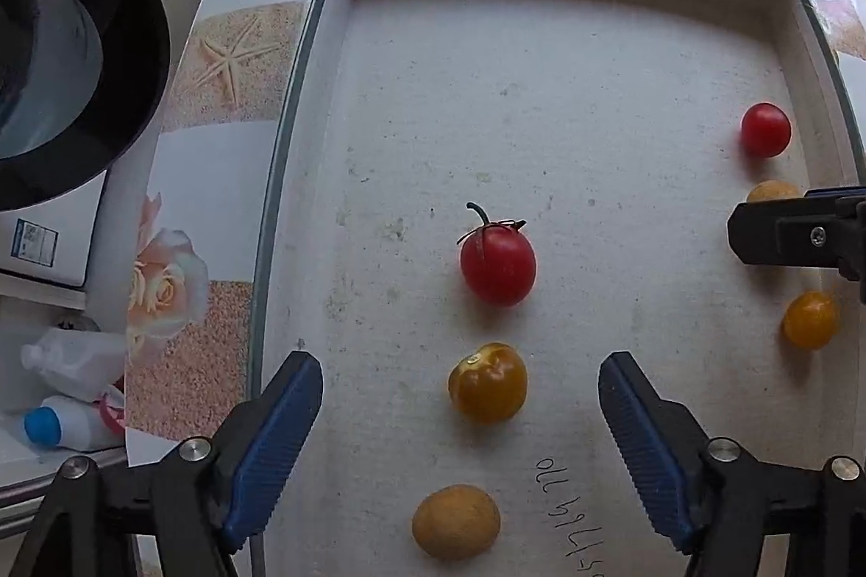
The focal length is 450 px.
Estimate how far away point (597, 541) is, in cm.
12.3
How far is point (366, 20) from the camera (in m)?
0.170
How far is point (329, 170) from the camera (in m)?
0.155
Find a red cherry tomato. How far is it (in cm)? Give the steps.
Position in the image: (498, 263)
Edges: (489, 302), (505, 221)
Size in the image = √((505 - 489)² + (302 - 221)²) = 83 px
Actual size ≈ 2.4 cm
Depth = focal length × actual size / size in the image = 450 × 2.4 / 83 = 13.0 cm
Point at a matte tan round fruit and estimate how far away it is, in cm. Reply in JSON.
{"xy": [457, 519], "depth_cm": 10.8}
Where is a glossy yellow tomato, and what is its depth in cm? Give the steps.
Position in the image: (490, 380)
Edges: (456, 409), (523, 363)
Size in the image = √((523 - 456)² + (409 - 363)²) = 81 px
Actual size ≈ 2.4 cm
Depth = focal length × actual size / size in the image = 450 × 2.4 / 81 = 13.3 cm
